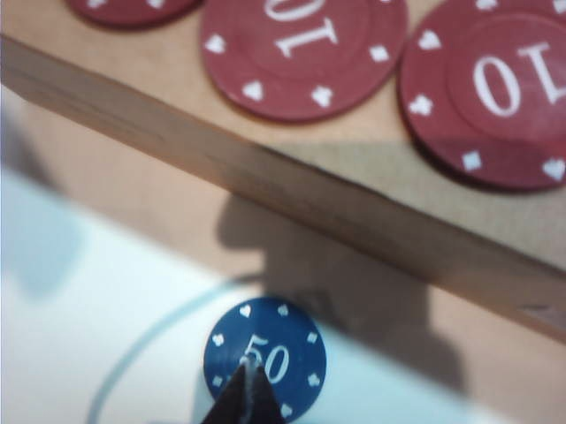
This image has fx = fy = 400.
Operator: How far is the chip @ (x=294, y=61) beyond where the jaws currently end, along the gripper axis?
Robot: roughly 1.5 cm
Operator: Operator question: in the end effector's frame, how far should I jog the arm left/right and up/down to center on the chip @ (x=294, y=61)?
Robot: right 1.0 cm, up 6.7 cm
